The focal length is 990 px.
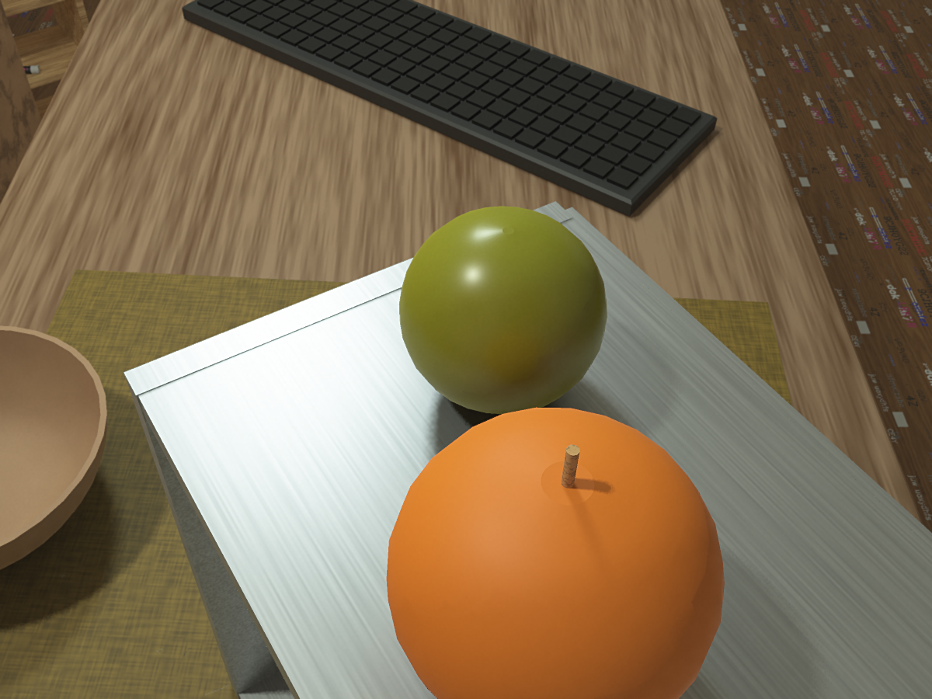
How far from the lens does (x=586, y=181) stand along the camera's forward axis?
26.80 inches

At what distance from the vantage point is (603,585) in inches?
7.01

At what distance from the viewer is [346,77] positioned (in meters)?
0.77

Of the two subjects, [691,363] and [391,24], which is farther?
[391,24]

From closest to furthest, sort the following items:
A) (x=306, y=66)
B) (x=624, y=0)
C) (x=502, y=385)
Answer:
(x=502, y=385) < (x=306, y=66) < (x=624, y=0)

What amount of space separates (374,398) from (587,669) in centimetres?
12.7

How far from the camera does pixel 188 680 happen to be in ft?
1.46

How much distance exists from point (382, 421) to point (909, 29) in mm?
2700

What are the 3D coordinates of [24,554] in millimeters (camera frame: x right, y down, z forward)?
(-200, 93, 450)

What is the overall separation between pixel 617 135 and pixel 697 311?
0.17 m

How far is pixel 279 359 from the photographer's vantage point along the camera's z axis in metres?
0.30

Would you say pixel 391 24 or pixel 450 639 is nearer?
pixel 450 639

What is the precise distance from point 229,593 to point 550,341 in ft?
0.64

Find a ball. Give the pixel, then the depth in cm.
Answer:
(502, 310), 24.3 cm

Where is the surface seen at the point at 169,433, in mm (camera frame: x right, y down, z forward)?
(-83, 23, 276)

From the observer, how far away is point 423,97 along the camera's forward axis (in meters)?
0.74

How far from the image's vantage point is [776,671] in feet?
0.76

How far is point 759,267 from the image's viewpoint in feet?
2.11
